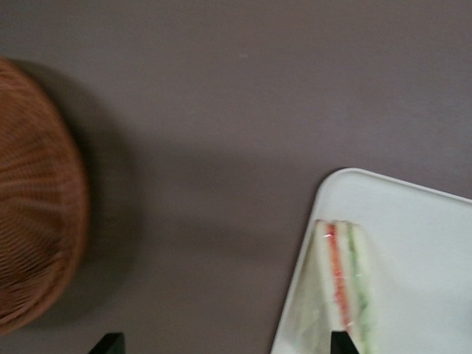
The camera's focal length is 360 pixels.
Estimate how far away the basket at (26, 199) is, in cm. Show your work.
Real span ≈ 22.2 cm
Edges: (34, 81), (34, 318)
Span in pixels = 318 - 81 = 237 px
Distance = focal length · real span / span in pixels = 360 · 22.2 / 237 = 33.7 cm
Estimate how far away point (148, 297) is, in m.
0.393
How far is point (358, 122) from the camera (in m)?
0.353
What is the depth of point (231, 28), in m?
0.348
